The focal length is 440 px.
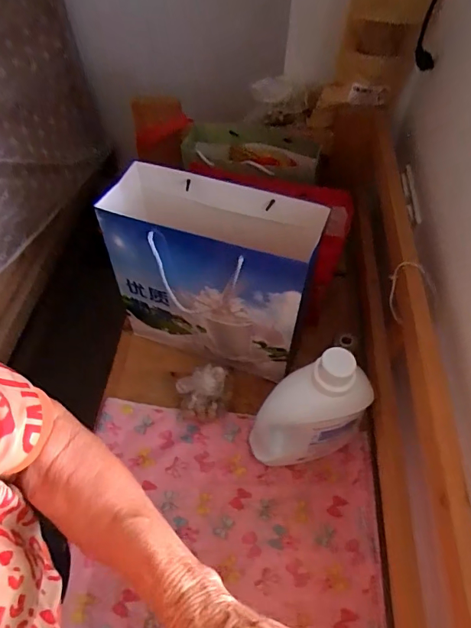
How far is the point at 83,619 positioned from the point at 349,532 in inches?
16.16

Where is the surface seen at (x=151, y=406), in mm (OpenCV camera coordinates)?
(-155, 173, 817)

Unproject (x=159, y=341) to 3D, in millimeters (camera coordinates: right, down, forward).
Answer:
(-154, 55, 893)

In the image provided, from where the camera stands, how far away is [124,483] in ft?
1.058

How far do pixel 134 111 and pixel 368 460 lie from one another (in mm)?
832

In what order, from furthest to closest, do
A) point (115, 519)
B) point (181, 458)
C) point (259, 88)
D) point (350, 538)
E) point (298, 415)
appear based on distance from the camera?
1. point (259, 88)
2. point (181, 458)
3. point (350, 538)
4. point (298, 415)
5. point (115, 519)

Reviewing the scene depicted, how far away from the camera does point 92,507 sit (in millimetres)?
306

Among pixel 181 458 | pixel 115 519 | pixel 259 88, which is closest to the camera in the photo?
pixel 115 519

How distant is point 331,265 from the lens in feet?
2.616

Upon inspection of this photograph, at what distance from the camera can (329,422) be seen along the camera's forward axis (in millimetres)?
632

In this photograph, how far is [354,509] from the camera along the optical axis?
712mm

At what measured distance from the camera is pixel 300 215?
2.270 ft

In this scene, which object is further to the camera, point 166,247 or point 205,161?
point 205,161

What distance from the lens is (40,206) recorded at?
3.119 ft

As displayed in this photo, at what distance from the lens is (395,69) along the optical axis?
858mm

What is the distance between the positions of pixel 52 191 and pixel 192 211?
0.401m

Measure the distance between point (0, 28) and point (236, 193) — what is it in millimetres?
584

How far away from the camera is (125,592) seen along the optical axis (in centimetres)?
64.5

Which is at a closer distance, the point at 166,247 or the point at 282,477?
the point at 166,247

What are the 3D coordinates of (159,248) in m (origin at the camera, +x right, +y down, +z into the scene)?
(-0.115, -0.099, 0.664)

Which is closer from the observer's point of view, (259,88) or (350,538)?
(350,538)

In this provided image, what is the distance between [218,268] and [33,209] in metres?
0.522

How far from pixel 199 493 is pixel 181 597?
489 mm
